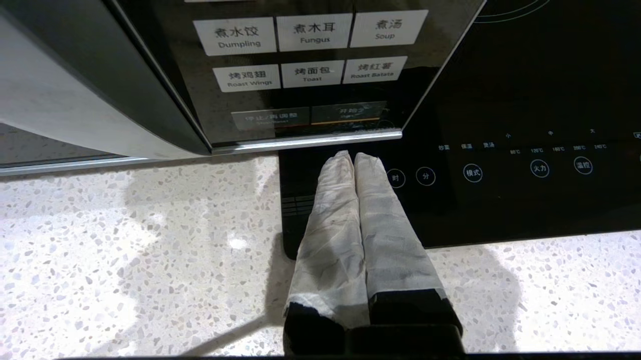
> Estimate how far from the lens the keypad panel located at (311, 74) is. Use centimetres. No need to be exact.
12
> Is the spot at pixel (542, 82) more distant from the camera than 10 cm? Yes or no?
Yes.
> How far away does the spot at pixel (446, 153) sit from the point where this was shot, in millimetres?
198
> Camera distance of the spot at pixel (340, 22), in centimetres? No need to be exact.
10
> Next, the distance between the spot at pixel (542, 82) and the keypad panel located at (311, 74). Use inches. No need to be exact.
7
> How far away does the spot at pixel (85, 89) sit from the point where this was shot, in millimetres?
70
